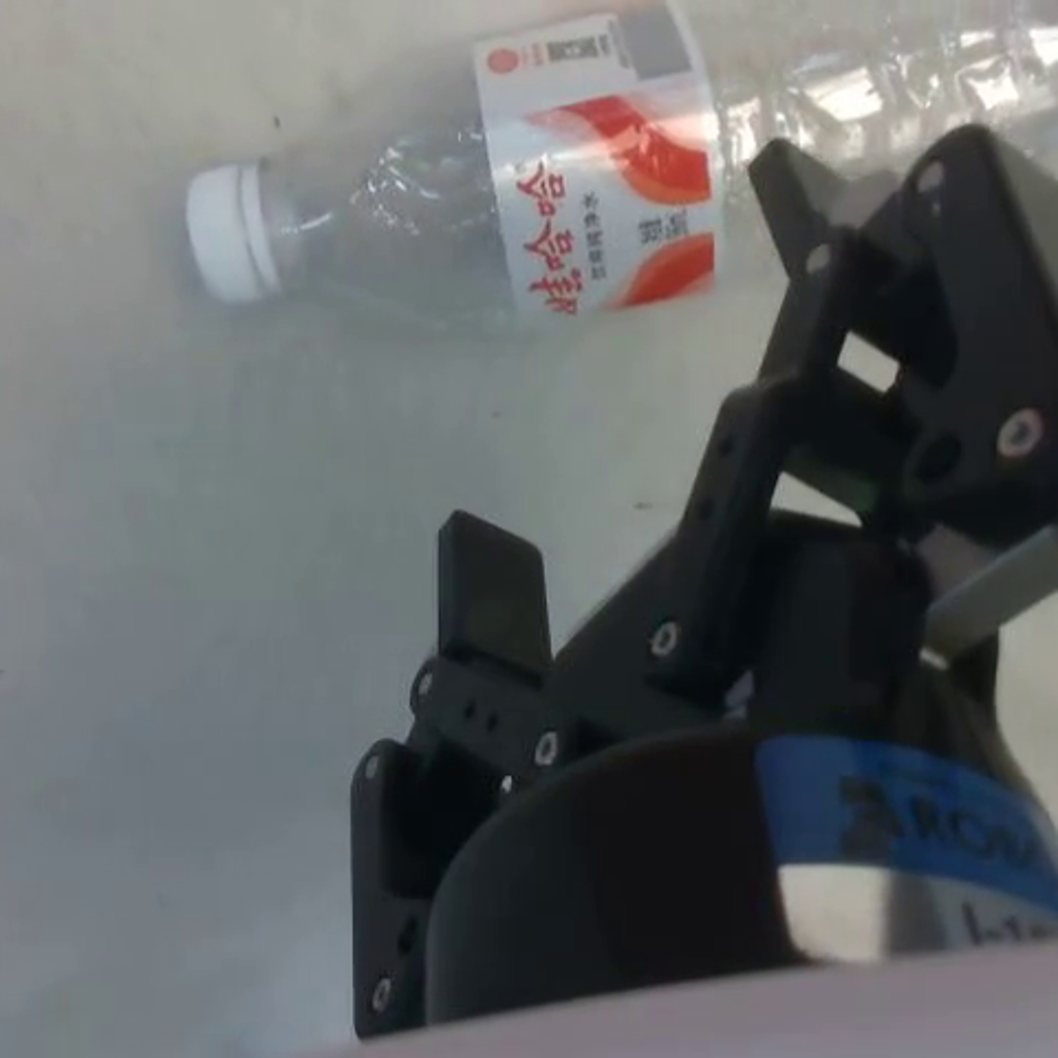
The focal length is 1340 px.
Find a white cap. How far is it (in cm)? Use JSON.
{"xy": [230, 232], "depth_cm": 31.0}
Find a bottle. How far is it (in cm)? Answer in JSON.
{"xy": [547, 170], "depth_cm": 28.6}
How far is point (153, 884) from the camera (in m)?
0.525
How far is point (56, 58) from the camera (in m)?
0.328
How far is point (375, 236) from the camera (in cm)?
30.5
